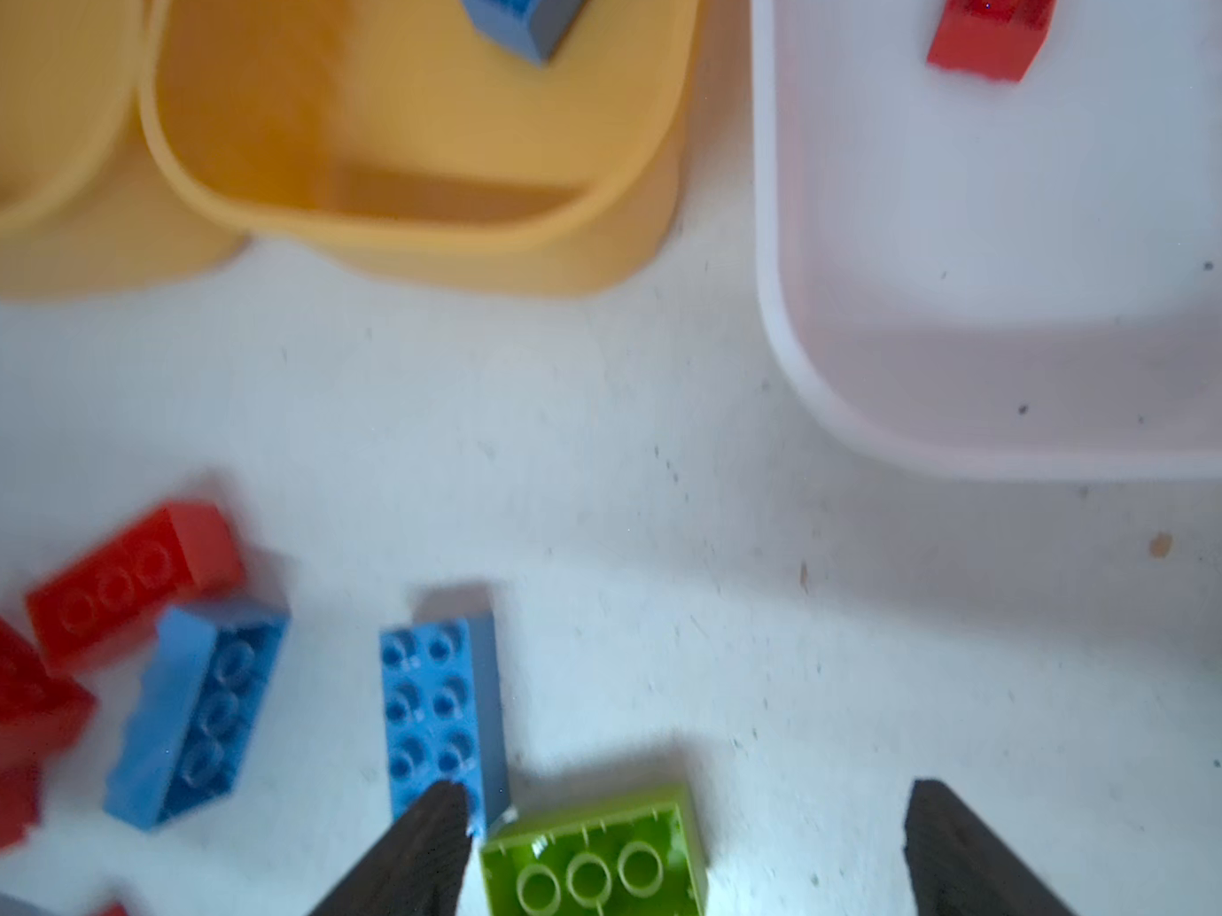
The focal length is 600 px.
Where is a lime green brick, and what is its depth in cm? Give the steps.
Location: (590, 873)
Edge pixels: (487, 895), (702, 850)
Size in pixels = sqrt((702 - 487)**2 + (895 - 850)**2) = 220 px
Actual size ~ 6.7 cm
Distance = focal length * actual size / size in pixels = 600 * 6.7 / 220 = 18.3 cm
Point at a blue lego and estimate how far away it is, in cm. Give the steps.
Location: (437, 659)
Edge pixels: (386, 735), (501, 725)
Size in pixels = sqrt((501 - 386)**2 + (735 - 725)**2) = 115 px
Actual size ~ 3.6 cm
Distance = focal length * actual size / size in pixels = 600 * 3.6 / 115 = 18.8 cm
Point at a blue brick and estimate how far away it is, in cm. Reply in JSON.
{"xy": [218, 640], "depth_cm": 20.0}
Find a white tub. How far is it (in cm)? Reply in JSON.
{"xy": [1193, 257], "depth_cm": 19.2}
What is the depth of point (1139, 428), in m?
0.188
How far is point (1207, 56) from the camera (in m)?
0.195
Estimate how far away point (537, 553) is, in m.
0.212
